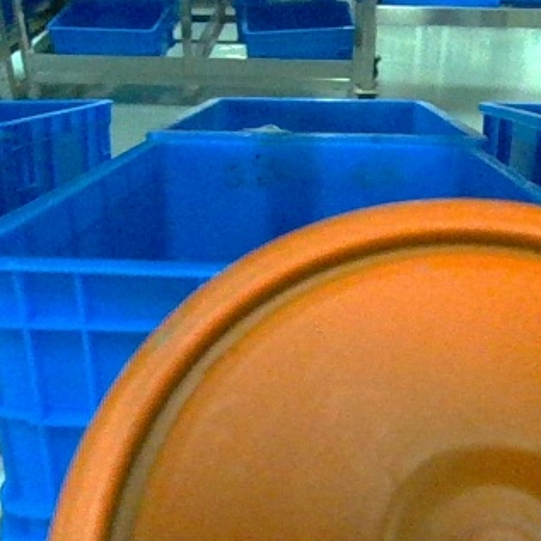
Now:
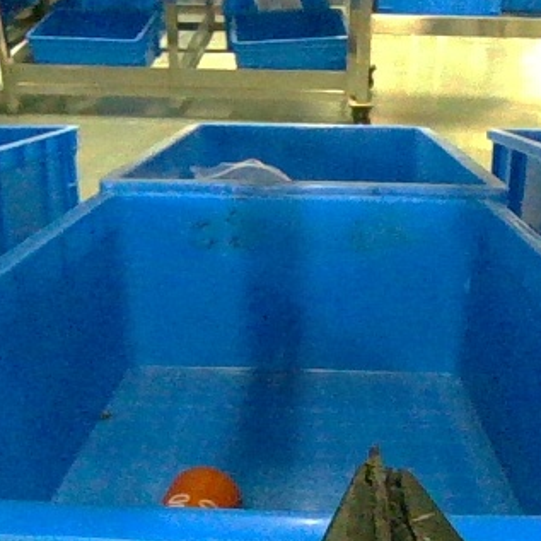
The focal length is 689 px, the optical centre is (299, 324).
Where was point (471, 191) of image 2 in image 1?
[456, 140]
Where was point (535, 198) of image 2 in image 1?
[518, 156]
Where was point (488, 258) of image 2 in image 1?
[469, 191]
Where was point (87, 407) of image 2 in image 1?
hidden
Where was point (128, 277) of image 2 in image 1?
[172, 211]
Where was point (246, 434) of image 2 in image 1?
hidden
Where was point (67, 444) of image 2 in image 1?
hidden
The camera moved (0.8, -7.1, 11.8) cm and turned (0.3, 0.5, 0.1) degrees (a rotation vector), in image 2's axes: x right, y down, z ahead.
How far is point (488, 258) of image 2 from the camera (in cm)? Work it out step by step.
In image 1: (469, 191)
Lens distortion: small
Corrected for the turn = (469, 191) rotated by (-0.3, -0.5, -0.1) degrees = (462, 195)
Shift in y = 195 - 258 = -63 px
Pixels from centre = 195 - 324 = -129 px
Depth = (focal length × move down - pixels from centre × move ahead) / shift = (689 × (-7.1) - (-129) × 11.8) / (-63) = (-4891.9 - (-1522.2)) / (-63) = -3369.7 / (-63) = 53.5 cm
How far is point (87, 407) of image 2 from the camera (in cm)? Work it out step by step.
In image 1: hidden, so can't triangulate
Depth by eye ≈ 50.0 cm
